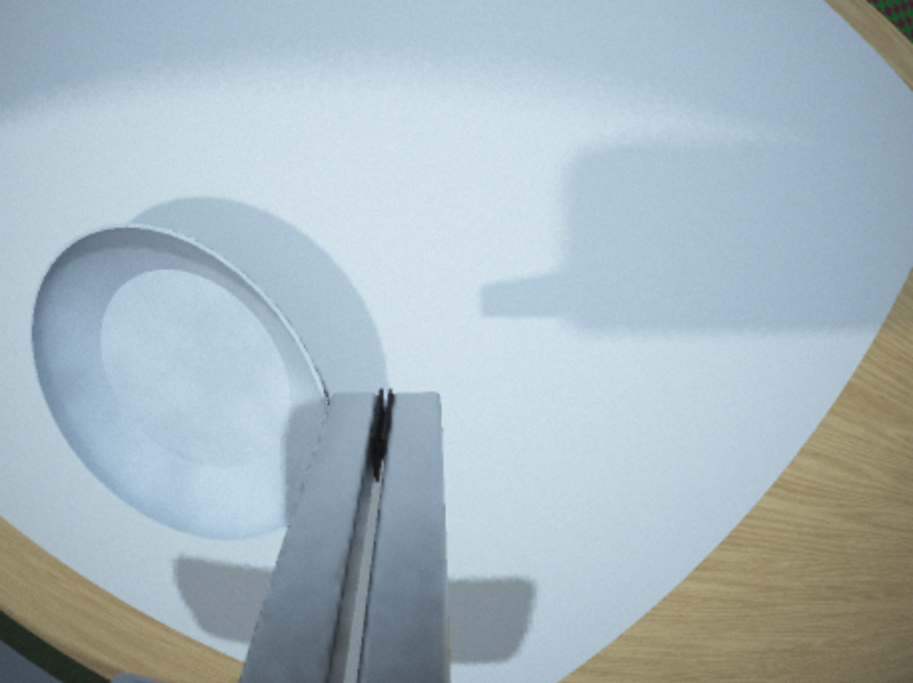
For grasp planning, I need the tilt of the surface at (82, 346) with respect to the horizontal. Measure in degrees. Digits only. 39
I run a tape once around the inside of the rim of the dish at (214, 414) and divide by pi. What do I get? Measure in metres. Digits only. 0.118
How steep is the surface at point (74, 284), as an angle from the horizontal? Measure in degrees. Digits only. 46
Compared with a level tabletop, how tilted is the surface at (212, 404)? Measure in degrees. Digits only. 0
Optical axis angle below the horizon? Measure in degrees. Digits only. 66
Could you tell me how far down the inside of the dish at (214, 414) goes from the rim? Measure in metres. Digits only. 0.021
